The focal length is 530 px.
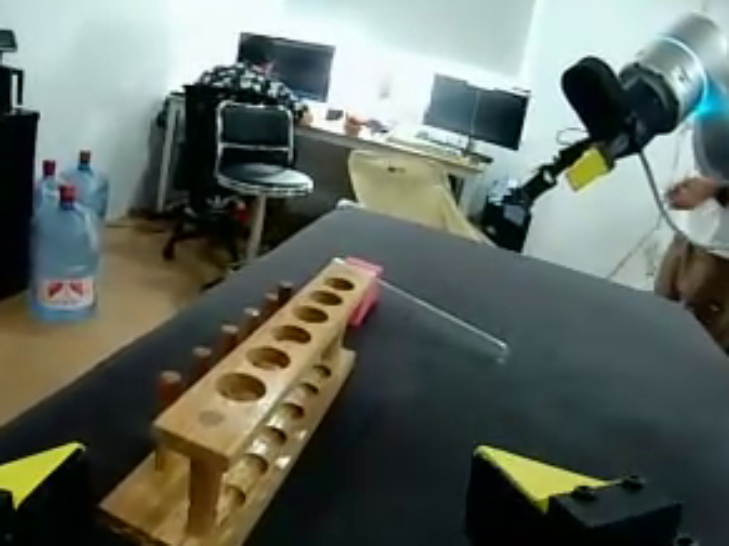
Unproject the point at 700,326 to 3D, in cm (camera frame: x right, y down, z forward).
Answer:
(59.8, 9.5, 79.3)

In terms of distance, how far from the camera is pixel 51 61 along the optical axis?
5.764 feet

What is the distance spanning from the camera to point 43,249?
1.513 meters

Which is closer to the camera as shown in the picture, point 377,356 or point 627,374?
point 377,356

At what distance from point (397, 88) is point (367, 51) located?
0.260 metres

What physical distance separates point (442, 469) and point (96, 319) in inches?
66.20

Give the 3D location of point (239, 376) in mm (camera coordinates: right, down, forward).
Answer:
(-57, 48, 236)

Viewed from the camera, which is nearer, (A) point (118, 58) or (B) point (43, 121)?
(B) point (43, 121)

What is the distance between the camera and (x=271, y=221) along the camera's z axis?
2.389m

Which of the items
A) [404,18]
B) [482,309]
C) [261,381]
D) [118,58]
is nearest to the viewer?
[261,381]

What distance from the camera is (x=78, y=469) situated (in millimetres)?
95

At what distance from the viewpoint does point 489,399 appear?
0.439m

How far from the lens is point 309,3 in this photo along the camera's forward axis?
2.619m

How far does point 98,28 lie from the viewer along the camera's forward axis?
1.908m

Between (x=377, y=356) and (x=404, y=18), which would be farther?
(x=404, y=18)

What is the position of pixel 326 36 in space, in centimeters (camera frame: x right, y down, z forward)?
(-17.2, -128.4, 266.6)

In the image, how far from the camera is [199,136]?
1977 mm

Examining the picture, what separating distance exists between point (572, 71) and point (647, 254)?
2762mm

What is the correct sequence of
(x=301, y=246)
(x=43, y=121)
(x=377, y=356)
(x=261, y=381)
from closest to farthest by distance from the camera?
(x=261, y=381), (x=377, y=356), (x=301, y=246), (x=43, y=121)

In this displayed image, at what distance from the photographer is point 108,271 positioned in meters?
2.051

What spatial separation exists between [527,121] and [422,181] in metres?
1.085

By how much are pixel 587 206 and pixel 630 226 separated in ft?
0.989

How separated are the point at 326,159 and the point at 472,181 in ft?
2.246
